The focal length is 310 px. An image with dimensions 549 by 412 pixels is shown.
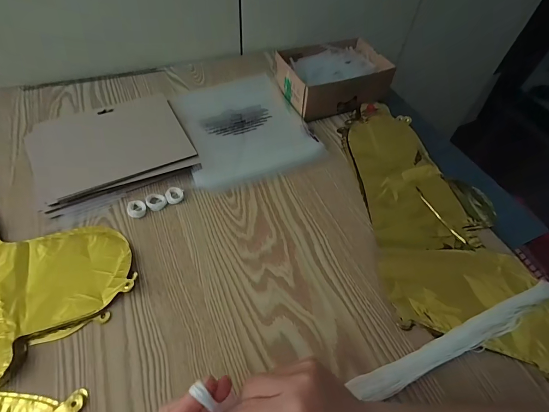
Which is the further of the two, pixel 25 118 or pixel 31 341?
pixel 25 118

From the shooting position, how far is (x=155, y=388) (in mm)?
309

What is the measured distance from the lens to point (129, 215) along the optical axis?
0.426 meters

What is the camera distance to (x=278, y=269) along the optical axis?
392 mm

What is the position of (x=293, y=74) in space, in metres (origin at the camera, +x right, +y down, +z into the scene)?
(0.032, -0.225, 0.538)

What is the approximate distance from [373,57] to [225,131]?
0.327m

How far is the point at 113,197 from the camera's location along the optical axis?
1.450ft

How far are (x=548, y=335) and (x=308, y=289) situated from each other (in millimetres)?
276

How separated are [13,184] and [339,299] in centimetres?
47.5

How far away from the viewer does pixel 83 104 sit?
0.564 meters

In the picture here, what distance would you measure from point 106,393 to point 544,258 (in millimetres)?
990

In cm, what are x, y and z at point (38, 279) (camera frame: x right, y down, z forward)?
(-27.3, 8.5, 36.3)

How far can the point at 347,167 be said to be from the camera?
0.500 meters

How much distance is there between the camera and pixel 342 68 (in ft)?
1.891

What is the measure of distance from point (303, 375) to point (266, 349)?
0.117 m

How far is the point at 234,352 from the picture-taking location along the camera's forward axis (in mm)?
333

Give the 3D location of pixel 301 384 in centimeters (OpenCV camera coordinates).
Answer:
(1.9, 12.5, 21.9)

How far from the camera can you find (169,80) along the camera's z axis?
24.51 inches

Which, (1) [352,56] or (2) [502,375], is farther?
(1) [352,56]

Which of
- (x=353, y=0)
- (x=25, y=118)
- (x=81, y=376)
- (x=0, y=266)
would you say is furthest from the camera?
(x=353, y=0)

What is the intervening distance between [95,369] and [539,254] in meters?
0.997

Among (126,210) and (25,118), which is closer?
(126,210)

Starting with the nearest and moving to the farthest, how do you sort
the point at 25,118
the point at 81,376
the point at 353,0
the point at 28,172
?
the point at 81,376 < the point at 28,172 < the point at 25,118 < the point at 353,0
